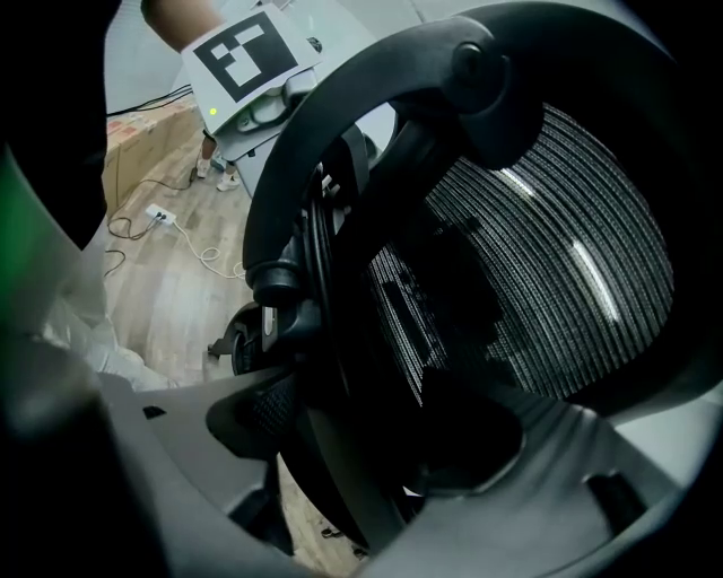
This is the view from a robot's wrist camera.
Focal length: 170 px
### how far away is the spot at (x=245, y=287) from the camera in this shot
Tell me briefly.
Looks like 103.3 cm.

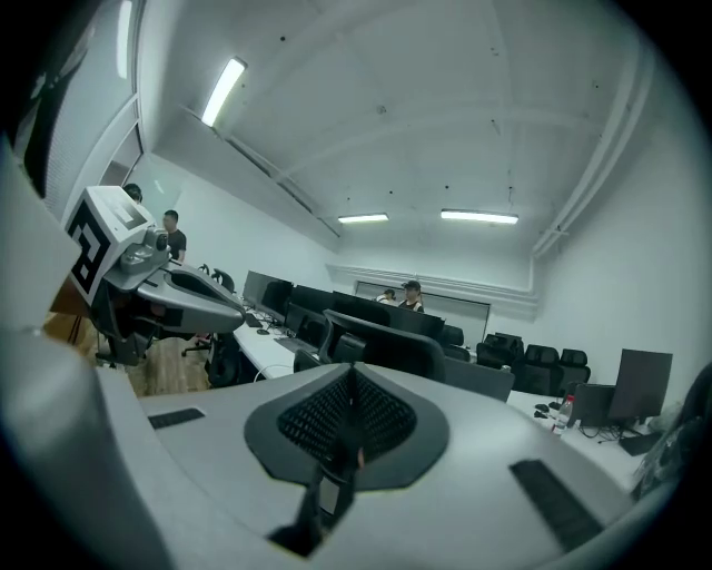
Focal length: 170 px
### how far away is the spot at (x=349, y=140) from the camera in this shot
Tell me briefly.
Looks like 209.4 cm.

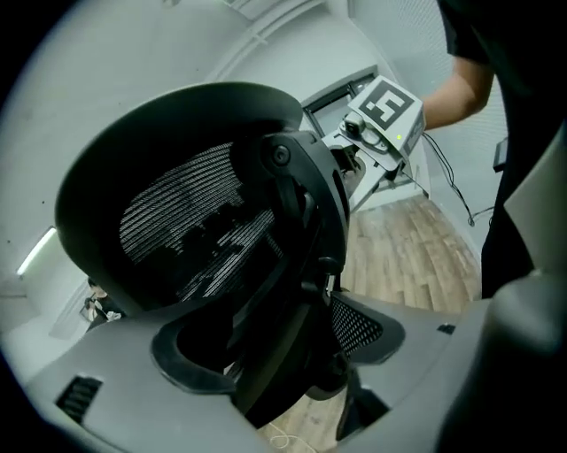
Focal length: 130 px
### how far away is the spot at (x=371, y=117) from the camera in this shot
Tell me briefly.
Looks like 11.3 cm.

